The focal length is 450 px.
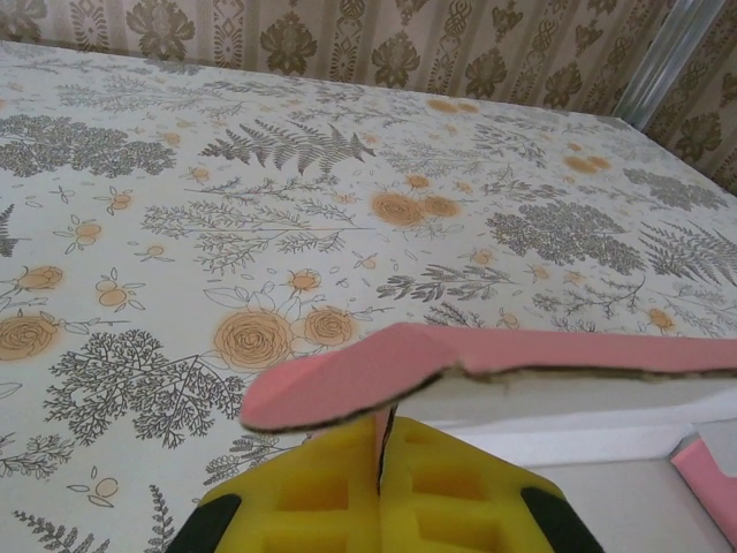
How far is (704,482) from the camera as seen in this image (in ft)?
0.667

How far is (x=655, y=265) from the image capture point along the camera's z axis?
0.386 metres

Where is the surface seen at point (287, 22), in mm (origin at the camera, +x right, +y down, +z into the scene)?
(-100, -300, 524)

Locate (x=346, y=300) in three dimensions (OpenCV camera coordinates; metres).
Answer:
(-0.016, 0.014, 0.273)

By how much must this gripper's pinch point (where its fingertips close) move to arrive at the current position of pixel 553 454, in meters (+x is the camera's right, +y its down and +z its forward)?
(0.076, 0.042, 0.099)

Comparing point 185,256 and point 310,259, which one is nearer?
point 185,256

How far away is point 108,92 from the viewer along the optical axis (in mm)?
401

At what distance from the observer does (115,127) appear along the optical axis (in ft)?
1.183

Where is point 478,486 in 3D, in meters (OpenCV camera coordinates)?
(0.016, 0.032, 0.068)

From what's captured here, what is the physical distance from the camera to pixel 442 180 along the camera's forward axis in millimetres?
417

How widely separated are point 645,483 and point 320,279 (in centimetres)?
20.1

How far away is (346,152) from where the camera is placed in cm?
41.5

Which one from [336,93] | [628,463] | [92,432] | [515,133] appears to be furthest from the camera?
[515,133]

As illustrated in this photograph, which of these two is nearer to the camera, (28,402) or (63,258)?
(28,402)

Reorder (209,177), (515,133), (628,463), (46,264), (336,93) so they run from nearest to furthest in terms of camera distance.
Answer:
(628,463)
(46,264)
(209,177)
(336,93)
(515,133)

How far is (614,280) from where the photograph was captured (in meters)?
0.355

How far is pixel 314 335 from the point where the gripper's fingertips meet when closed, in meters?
0.157

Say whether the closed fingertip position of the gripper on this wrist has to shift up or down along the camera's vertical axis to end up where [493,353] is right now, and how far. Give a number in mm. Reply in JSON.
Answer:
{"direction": "up", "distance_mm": 26}

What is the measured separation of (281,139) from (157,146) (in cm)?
10.5

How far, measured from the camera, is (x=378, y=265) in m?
0.303

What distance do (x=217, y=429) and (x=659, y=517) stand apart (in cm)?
20.3

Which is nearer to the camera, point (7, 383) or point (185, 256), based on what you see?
point (7, 383)

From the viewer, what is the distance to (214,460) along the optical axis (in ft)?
0.608

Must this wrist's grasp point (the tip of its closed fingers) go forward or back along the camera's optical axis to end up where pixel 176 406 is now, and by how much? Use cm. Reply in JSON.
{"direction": "forward", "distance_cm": 10.6}

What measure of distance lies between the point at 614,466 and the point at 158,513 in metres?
0.201

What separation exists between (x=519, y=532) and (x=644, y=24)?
82.1cm

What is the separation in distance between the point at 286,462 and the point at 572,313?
0.928 ft
